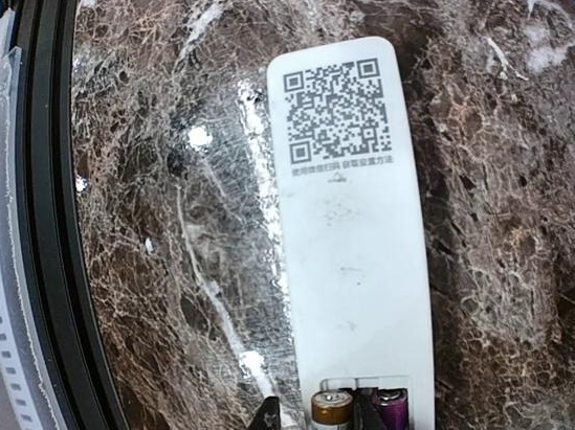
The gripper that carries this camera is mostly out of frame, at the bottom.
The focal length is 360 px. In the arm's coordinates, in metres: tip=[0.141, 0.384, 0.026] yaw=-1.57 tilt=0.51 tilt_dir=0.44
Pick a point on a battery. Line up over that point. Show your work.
Battery: pixel (330, 405)
Going straight down, the gripper lands at: (316, 411)
Offset right in the image ≈ 0.006 m
Offset up in the image ≈ 0.008 m
Image right, in the arm's axes = (cos(yaw), sin(yaw)) = (cos(-1.57), sin(-1.57)) = (0.001, -1.000)
Image up, in the arm's axes = (-sin(yaw), cos(yaw)) = (1.000, 0.001)
Move = offset right × image right + offset up × image up = 0.006 × (0.001, -1.000) + 0.008 × (1.000, 0.001) = (0.008, -0.006) m
New position = tip + move = (0.141, 0.384) + (0.008, -0.006) = (0.149, 0.378) m
Length of the move = √(0.008² + (-0.006)²) = 0.010 m
Lined up before the move (within 0.02 m)? 0.010 < 0.02, so yes
